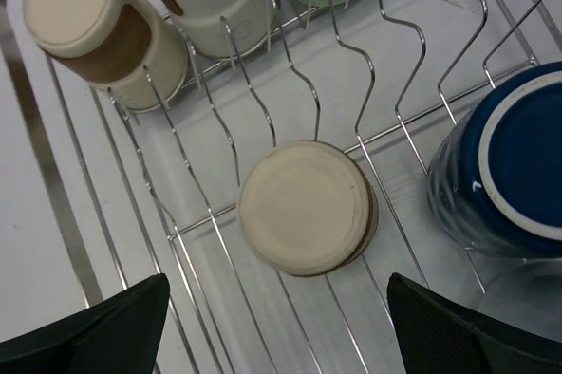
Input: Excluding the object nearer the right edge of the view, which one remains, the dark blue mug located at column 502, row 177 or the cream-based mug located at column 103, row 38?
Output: The cream-based mug
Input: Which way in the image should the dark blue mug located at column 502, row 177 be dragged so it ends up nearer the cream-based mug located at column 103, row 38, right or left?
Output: Left
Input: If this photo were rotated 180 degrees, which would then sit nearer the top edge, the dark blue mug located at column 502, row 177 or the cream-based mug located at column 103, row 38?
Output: The dark blue mug
